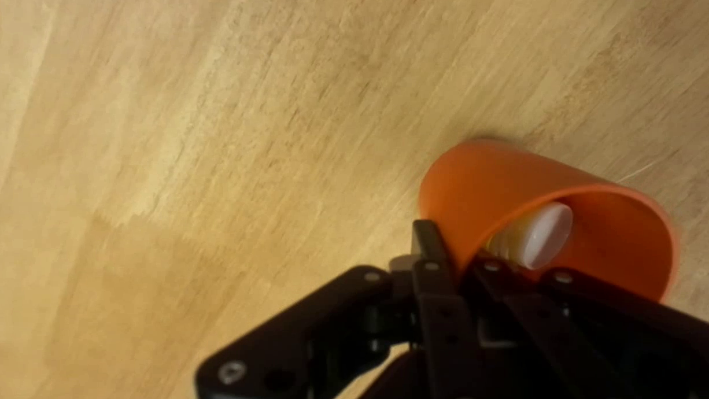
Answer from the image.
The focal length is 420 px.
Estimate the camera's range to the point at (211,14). About 20.8 cm
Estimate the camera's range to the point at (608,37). About 18.6 cm
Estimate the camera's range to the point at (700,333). About 9.7 cm
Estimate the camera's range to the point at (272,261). About 25.1 cm
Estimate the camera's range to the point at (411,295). About 12.0 cm
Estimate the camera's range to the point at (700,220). About 20.7 cm
